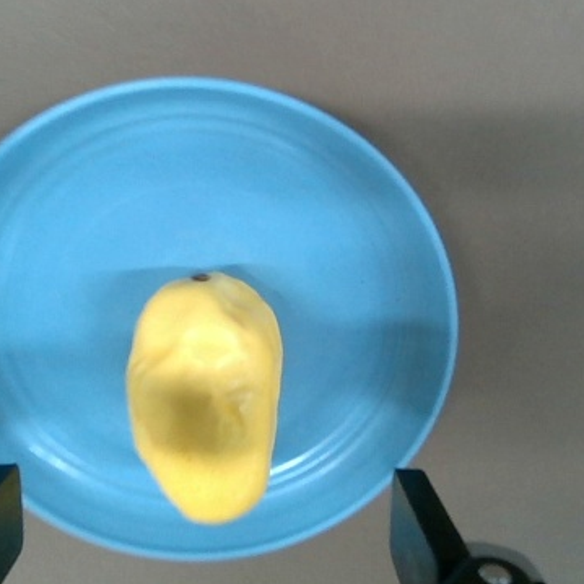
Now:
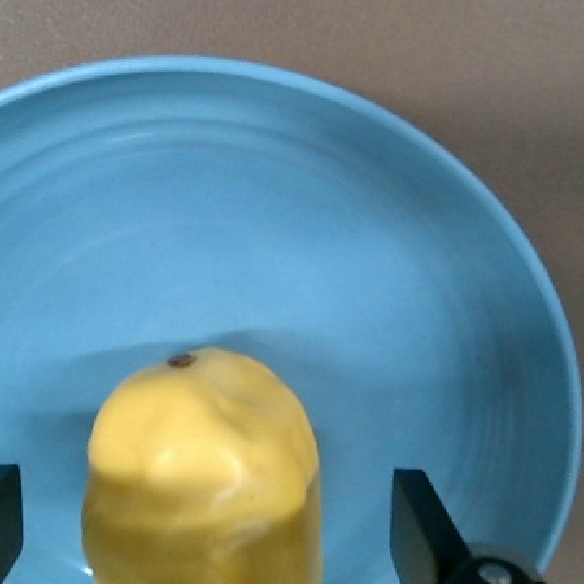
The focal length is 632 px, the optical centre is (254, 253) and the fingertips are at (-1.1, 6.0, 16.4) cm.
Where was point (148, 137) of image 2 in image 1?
[183, 126]
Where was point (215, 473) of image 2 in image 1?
[221, 346]
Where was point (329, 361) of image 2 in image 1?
[296, 291]
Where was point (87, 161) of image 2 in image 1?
[140, 138]
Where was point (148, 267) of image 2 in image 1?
[178, 214]
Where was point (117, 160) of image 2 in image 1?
[157, 139]
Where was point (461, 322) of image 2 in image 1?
[388, 275]
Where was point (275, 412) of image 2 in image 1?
[260, 315]
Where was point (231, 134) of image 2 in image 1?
[238, 127]
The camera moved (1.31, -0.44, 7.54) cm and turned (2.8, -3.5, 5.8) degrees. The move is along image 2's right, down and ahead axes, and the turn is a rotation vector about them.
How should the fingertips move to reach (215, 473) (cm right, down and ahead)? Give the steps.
Match in image 1: (221, 346)
Lens distortion: small
With the camera's turn undone = (221, 346) rotated by (-2.8, 3.5, -5.8) degrees = (271, 379)
Parallax in y = 379 - 473 = -94 px
Pixels from centre = 379 - 253 = 126 px
Depth = (focal length × move down - pixels from centre × move ahead) / parallax = (632 × (-0.44) - 126 × 7.54) / (-94) = (-278.08 - 950.04) / (-94) = -1228.12 / (-94) = 13.1 cm
Right of the camera = (x - centre x) × depth / focal length = (215 - 254) × 13.1 / 632 = -0.8 cm
Down from the camera = (y - centre y) × depth / focal length = (473 - 253) × 13.1 / 632 = 4.6 cm
From the fingertips = (right, down, depth) - fingertips = (-0.8, 4.6, 13.1) - (-1.1, 6.0, 16.4) = (0.3, -1.4, -3.3) cm
Would closing now pinch that exact spot? maybe
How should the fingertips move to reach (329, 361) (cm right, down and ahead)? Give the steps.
Match in image 1: (296, 291)
Lens distortion: small
With the camera's turn undone = (296, 291) rotated by (-2.8, 3.5, -5.8) degrees = (340, 316)
Parallax in y = 316 - 361 = -45 px
Pixels from centre = 316 - 253 = 63 px
Depth = (focal length × move down - pixels from centre × move ahead) / parallax = (632 × (-0.44) - 63 × 7.54) / (-45) = (-278.08 - 475.02) / (-45) = -753.1 / (-45) = 16.7 cm
Right of the camera = (x - centre x) × depth / focal length = (329 - 254) × 16.7 / 632 = 2.0 cm
Down from the camera = (y - centre y) × depth / focal length = (361 - 253) × 16.7 / 632 = 2.9 cm
From the fingertips = (right, down, depth) - fingertips = (2.0, 2.9, 16.7) - (-1.1, 6.0, 16.4) = (3.1, -3.1, 0.3) cm
Would closing now pinch that exact spot? no
